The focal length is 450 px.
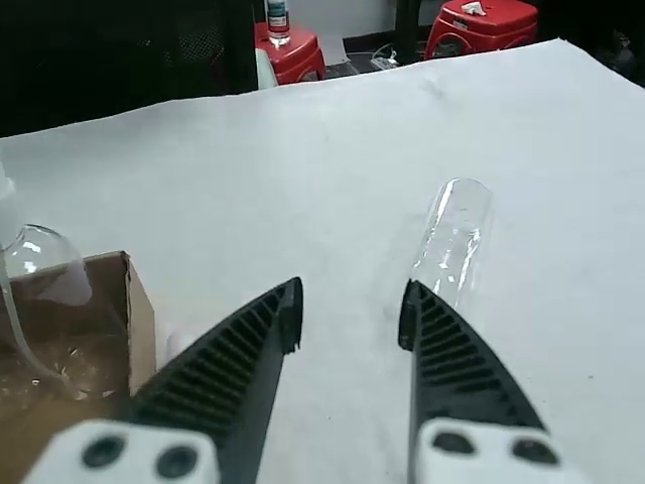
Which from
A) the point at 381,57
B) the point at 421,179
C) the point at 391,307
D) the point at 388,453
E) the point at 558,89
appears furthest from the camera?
the point at 381,57

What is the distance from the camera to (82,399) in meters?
0.231

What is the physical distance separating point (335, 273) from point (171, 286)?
4.10 inches

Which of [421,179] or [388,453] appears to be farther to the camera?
[421,179]

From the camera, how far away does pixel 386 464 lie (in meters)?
0.211

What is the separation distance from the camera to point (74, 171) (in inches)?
15.02

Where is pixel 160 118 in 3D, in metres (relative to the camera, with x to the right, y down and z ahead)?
(-0.162, -0.118, 0.434)

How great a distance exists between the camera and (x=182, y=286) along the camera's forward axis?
0.289 metres

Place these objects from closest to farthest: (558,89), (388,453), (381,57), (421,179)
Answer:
1. (388,453)
2. (421,179)
3. (558,89)
4. (381,57)

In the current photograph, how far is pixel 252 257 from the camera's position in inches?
12.09

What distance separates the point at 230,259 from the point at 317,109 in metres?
0.204

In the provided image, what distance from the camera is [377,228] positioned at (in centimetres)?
32.4

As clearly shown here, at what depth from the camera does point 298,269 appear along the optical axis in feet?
0.979

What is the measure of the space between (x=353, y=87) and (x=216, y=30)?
0.150 metres

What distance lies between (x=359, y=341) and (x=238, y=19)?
1.188 ft

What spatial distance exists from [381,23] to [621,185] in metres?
1.357

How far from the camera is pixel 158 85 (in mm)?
501

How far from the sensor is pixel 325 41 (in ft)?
4.921

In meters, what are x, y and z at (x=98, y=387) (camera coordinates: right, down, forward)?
(-0.120, 0.075, 0.235)

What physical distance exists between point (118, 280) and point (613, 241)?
312 millimetres

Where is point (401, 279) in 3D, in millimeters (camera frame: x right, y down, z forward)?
(45, 24, 289)

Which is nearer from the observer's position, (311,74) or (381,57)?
(311,74)
